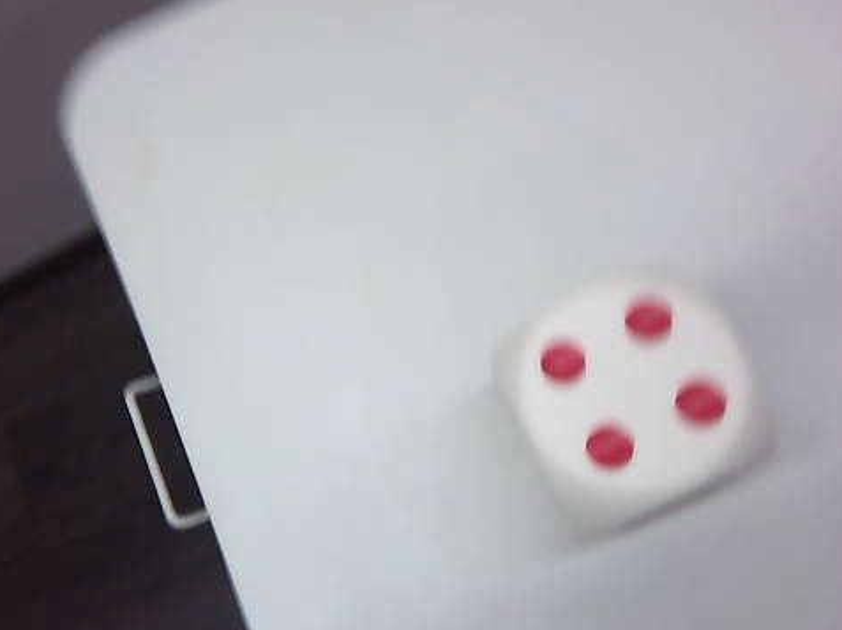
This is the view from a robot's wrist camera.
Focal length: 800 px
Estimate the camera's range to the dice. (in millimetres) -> 270 mm
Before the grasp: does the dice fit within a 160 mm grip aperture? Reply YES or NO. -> YES
